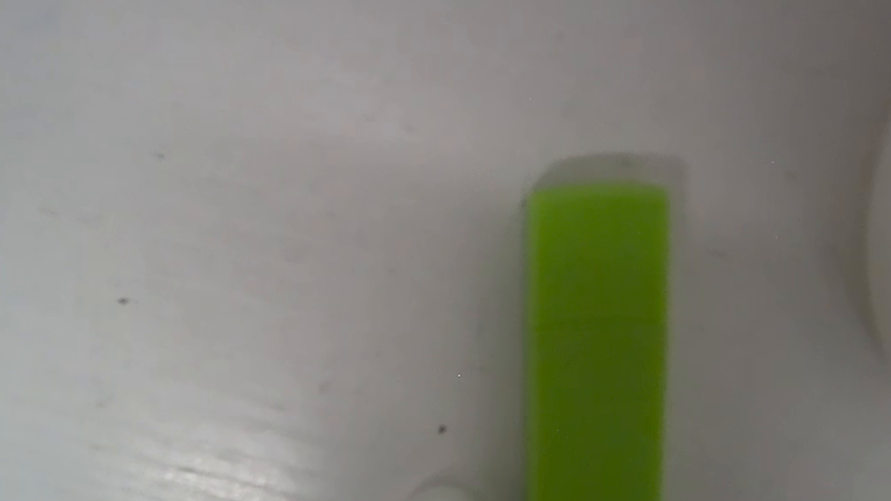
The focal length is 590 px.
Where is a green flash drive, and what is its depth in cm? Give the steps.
Position in the image: (596, 297)
Edges: (526, 396), (664, 398)
Apparent size = √((664 - 526)² + (398 - 396)²) = 138 px
Physical size ≈ 1.8 cm
Depth = focal length · physical size / apparent size = 590 · 1.8 / 138 = 7.7 cm
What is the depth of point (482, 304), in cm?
8.0
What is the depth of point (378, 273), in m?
0.08
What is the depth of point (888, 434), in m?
0.08
